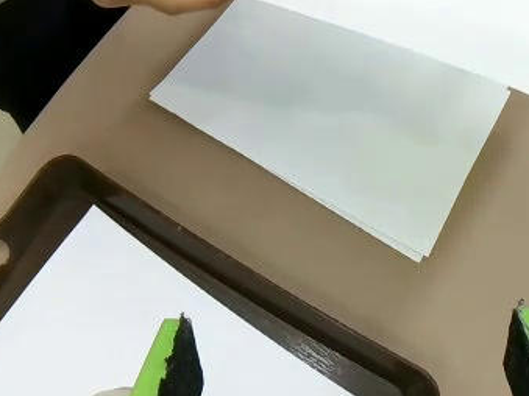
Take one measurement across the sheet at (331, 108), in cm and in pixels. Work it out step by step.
Real size ≈ 29.3 cm
Endpoints: (199, 42), (465, 175)
Size in the image = √((465 − 199)² + (175 − 42)²) = 297 px
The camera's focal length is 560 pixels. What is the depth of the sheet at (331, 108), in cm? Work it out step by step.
Distance = focal length × real size / size in the image = 560 × 29.3 / 297 = 55.2 cm
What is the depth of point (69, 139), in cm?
49.1
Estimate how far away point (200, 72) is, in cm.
53.5
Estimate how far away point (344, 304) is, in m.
0.458
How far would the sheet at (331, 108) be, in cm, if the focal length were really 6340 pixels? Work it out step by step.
Distance = focal length × real size / size in the image = 6340 × 29.3 / 297 = 625.5 cm
